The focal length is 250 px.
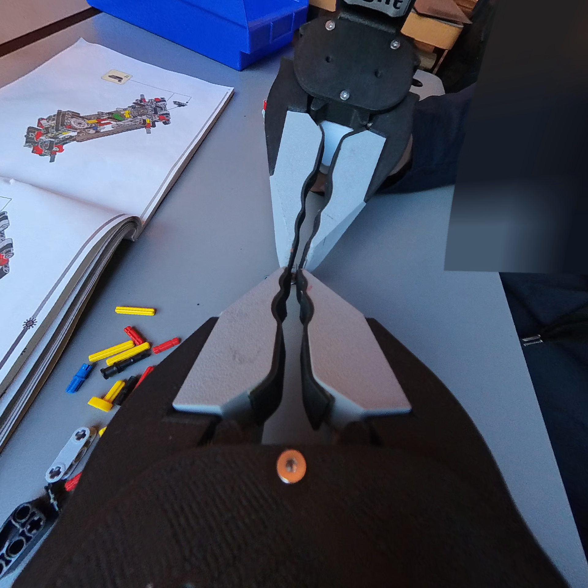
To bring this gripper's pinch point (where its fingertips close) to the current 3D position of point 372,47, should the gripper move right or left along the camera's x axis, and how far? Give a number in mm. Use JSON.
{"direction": "right", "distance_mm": 47}

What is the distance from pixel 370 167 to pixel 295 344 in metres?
0.126

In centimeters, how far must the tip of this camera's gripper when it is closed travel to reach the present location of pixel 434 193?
25.1

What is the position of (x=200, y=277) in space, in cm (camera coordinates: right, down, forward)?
(-7.2, -1.3, 18.9)

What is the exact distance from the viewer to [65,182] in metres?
0.203

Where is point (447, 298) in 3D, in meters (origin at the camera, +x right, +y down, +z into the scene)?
(0.139, 0.004, 0.223)

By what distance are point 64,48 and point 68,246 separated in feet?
1.143

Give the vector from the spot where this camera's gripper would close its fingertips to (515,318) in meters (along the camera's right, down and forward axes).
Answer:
(0.228, 0.040, 0.102)

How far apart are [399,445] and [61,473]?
154 millimetres

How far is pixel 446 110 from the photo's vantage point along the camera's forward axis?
0.260m

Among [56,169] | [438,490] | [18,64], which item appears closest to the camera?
[438,490]

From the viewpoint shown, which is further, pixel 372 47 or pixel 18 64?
pixel 18 64

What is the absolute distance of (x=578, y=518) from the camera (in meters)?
0.234

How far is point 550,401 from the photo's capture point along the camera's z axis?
0.215 metres

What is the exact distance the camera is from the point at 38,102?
0.244 meters

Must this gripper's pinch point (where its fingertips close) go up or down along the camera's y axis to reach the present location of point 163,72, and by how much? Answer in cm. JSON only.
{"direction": "up", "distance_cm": 27.1}

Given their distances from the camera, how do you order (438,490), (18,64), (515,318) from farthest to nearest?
(18,64) → (515,318) → (438,490)

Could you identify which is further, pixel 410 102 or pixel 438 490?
pixel 410 102

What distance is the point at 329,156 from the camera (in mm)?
179

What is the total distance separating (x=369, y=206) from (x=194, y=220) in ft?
0.588

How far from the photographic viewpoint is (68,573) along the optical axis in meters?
0.038

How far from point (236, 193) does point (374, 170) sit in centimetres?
13.9

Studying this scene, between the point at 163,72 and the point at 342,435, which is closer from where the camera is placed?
the point at 342,435

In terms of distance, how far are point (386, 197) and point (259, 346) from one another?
0.264m

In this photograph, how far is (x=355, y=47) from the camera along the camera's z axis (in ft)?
0.483

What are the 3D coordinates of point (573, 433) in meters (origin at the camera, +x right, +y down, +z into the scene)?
(0.236, 0.118, 0.208)

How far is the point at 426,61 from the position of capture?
549mm
